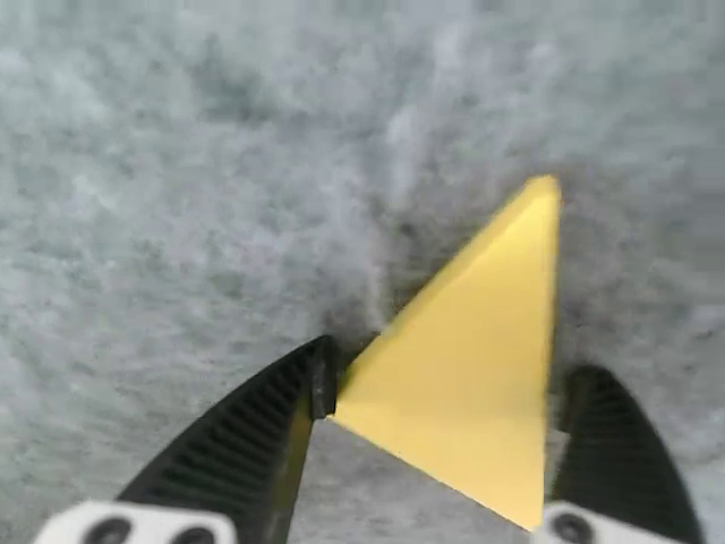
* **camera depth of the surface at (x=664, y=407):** 11.8 cm
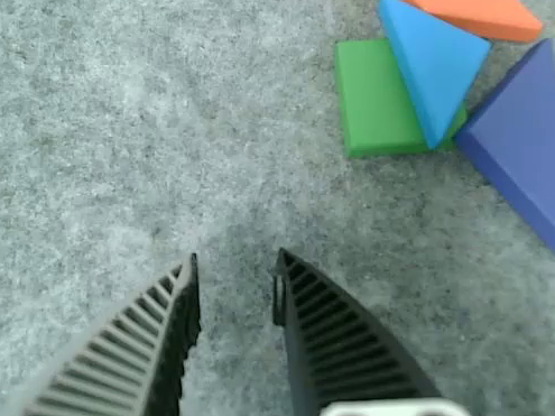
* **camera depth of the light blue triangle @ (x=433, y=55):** 14.0 cm
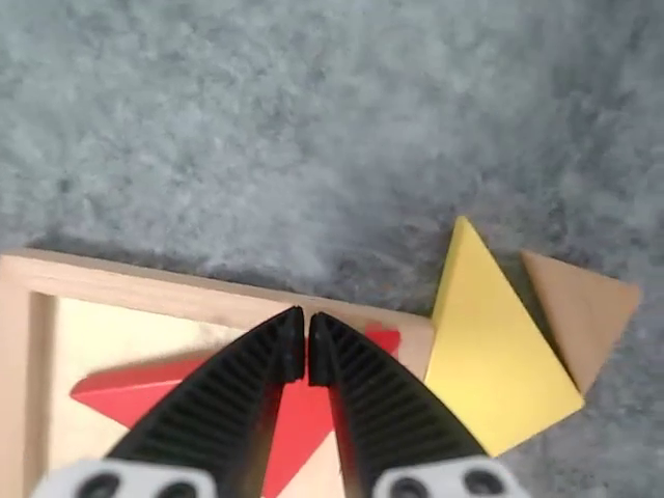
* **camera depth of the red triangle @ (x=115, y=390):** 13.8 cm
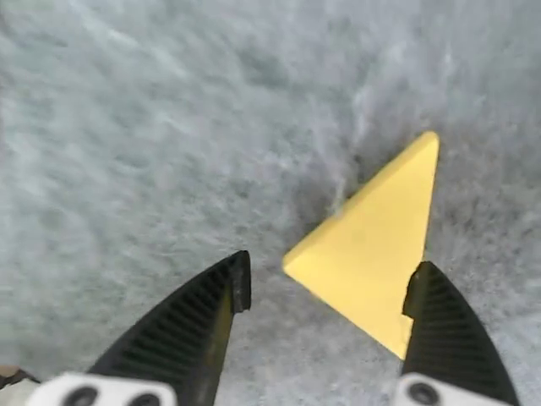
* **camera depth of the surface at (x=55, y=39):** 11.9 cm
